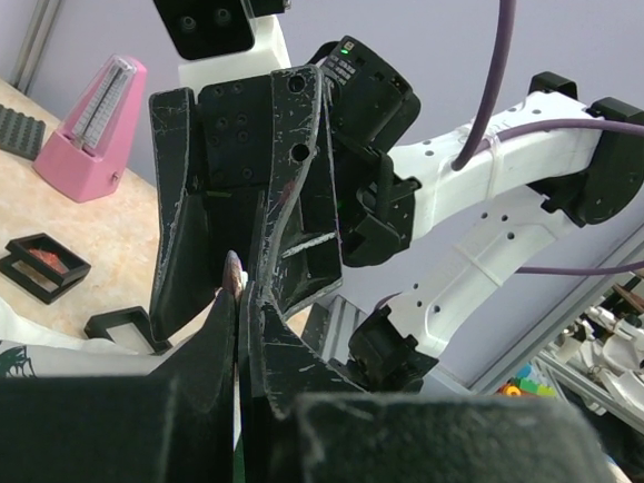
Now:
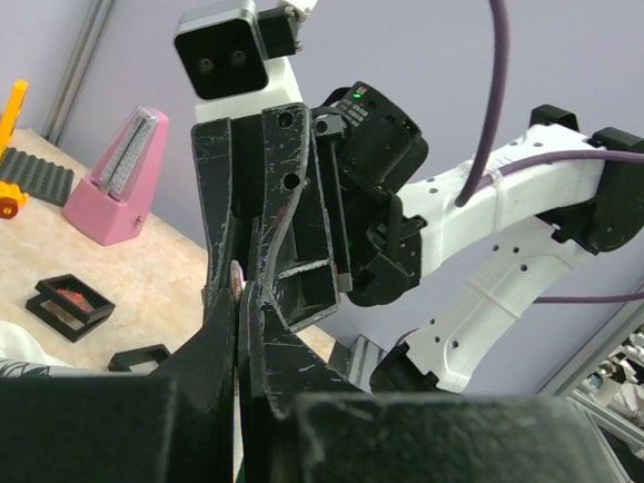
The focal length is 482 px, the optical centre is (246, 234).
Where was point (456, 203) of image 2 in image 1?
[452, 166]
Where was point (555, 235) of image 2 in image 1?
[544, 205]
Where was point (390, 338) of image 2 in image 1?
[370, 299]
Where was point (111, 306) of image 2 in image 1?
[87, 267]
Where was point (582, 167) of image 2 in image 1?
[578, 136]
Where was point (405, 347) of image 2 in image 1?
[387, 311]
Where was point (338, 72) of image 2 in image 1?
[325, 25]
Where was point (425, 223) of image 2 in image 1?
[420, 185]
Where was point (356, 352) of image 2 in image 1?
[333, 312]
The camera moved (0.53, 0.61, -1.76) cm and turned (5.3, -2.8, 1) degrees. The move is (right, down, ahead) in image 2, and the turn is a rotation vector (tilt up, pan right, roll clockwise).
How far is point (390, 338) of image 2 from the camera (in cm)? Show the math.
Same point in image 1: (370, 299)
Lens distortion: small
Without the rotation = (370, 299) rotated by (-5.3, 2.8, -1) degrees = (399, 344)
Shift in x = 399 - 390 = 9 px, too small to triangulate
Depth: about 87.3 cm
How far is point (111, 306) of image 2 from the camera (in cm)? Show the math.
Same point in image 1: (87, 267)
Lens distortion: small
Without the rotation = (87, 267) rotated by (-5.3, 2.8, -1) degrees = (112, 314)
Shift in y = 314 - 306 = 8 px, too small to triangulate
Depth: about 55.8 cm
